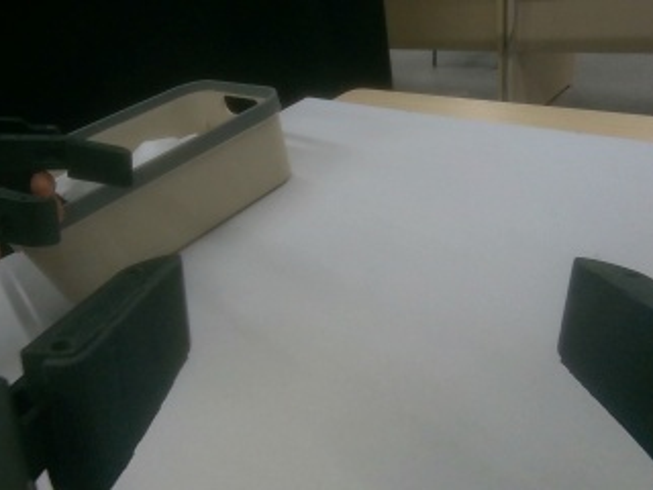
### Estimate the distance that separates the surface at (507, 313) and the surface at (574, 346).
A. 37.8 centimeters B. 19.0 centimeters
B.

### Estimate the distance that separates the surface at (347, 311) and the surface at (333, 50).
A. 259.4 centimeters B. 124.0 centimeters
B.

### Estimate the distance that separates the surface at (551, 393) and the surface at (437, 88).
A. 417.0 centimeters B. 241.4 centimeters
B.

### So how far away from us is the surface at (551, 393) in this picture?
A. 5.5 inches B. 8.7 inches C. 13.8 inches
B.

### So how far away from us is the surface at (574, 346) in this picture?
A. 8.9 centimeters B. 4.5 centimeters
A.

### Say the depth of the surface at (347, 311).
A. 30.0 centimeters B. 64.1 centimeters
A.

